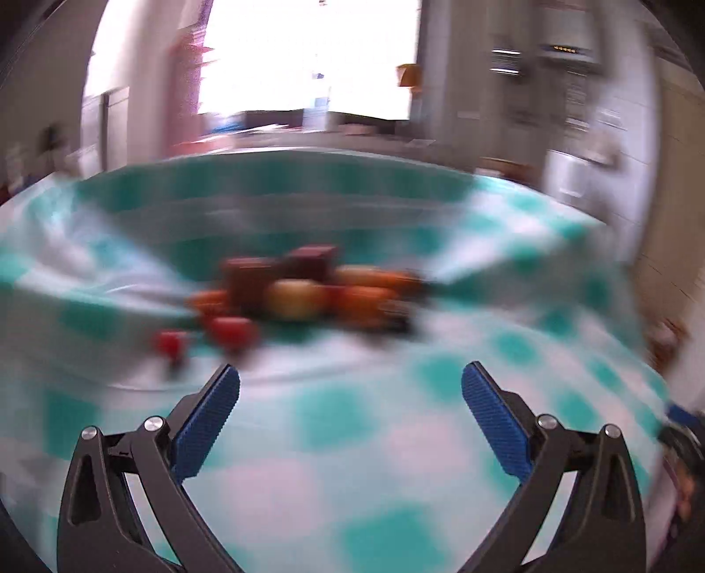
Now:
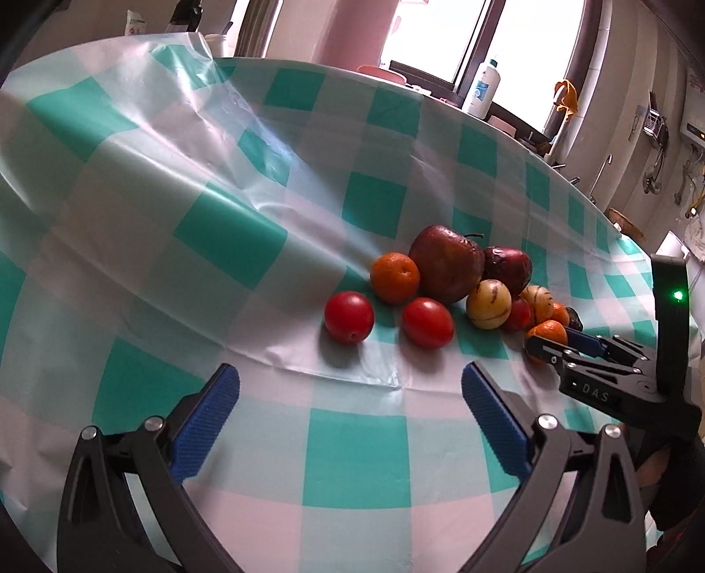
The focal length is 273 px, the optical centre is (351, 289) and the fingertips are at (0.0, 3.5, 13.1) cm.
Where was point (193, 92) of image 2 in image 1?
[57, 227]
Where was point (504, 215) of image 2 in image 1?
[319, 219]
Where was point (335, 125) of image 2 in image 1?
[157, 211]
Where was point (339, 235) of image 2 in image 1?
[170, 292]
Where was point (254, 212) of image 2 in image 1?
[104, 299]
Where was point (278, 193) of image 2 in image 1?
[123, 278]
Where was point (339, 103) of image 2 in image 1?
[155, 192]
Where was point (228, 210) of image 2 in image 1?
[82, 304]
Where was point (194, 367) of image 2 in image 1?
[92, 399]
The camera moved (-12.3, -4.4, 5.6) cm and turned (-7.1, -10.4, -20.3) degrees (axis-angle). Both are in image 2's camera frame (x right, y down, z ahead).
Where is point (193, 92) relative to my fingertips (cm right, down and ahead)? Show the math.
Same point in image 1: (57, 227)
Lens distortion: too large to triangulate
Depth by eye ≈ 13.1 cm
Right of the camera ≈ -11.3 cm
Down from the camera ≈ -14.0 cm
Offset = (right, down, depth) − fingertips = (-11.3, -14.0, 13.1) − (0.0, 3.5, 13.1) = (-11.3, -17.5, 0.0) cm
Between the fingers? no
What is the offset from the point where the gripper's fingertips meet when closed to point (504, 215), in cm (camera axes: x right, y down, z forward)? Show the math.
Same point in image 1: (319, 219)
Lens distortion: too large to triangulate
Depth by eye ≈ 28.0 cm
Right of the camera ≈ 18.4 cm
Down from the camera ≈ -8.8 cm
Offset = (right, down, depth) − fingertips = (18.4, -8.8, 28.0) − (0.0, 3.5, 13.1) = (18.4, -12.3, 14.9) cm
Between the fingers? no
